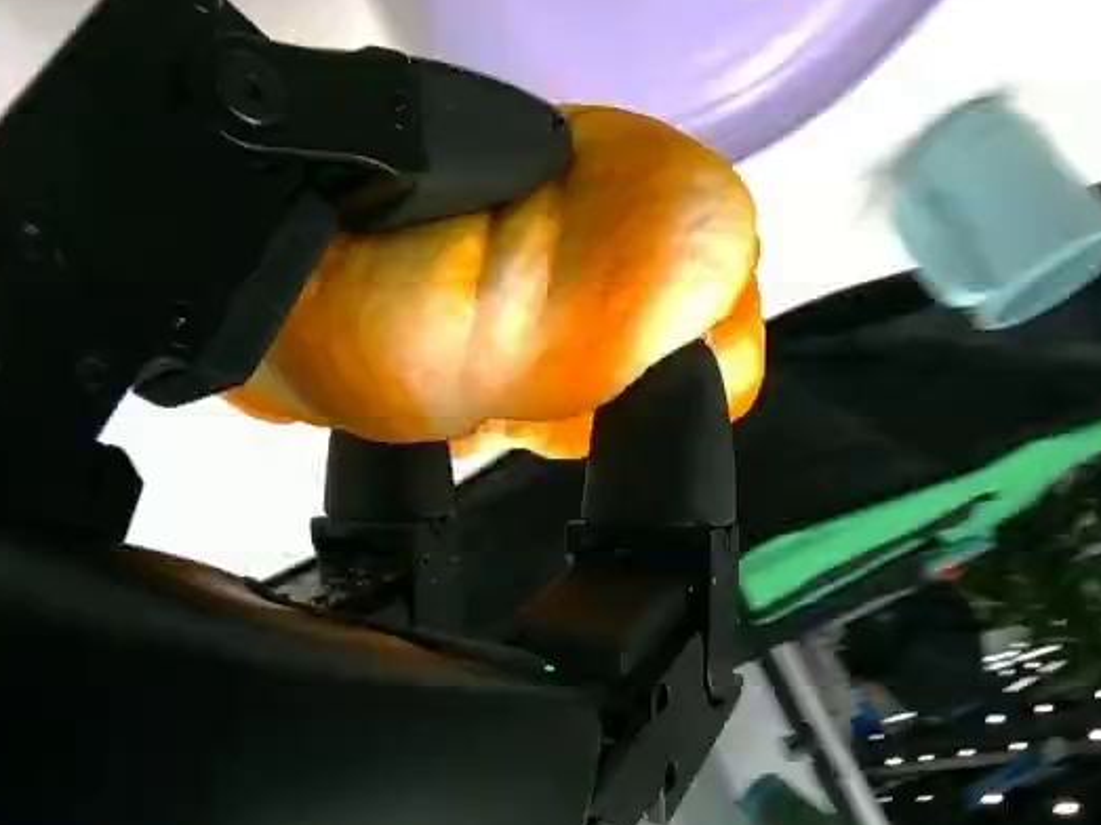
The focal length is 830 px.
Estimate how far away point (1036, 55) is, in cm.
39.6
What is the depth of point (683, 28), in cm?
27.1
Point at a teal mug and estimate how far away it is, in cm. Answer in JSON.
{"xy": [1005, 232], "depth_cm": 38.8}
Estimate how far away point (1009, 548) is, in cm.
412.9
